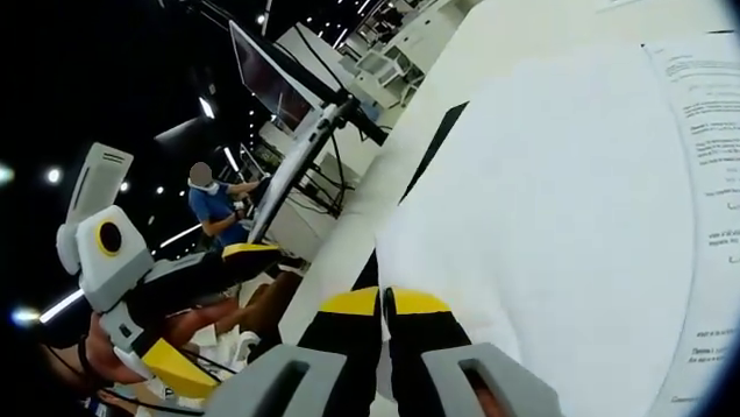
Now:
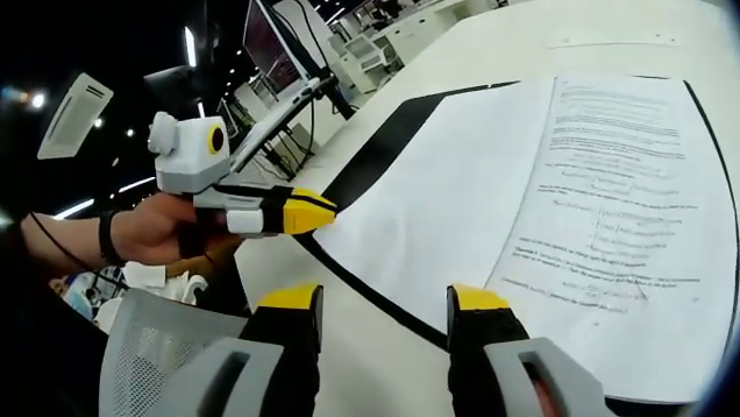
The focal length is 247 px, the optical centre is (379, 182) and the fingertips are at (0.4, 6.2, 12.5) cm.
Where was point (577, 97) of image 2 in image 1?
[688, 72]
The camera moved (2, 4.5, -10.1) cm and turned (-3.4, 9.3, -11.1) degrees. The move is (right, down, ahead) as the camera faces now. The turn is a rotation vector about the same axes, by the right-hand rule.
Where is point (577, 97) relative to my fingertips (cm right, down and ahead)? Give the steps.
Match in image 1: (688, 72)
Lens distortion: too large to triangulate
Depth ≈ 18.1 cm
Right of the camera ≈ 20.5 cm
Down from the camera ≈ -8.8 cm
Offset = (right, down, depth) - fingertips = (20.5, -8.8, 18.1) - (0.4, 6.2, 12.5) = (20.1, -15.0, 5.6) cm
Between the fingers? no
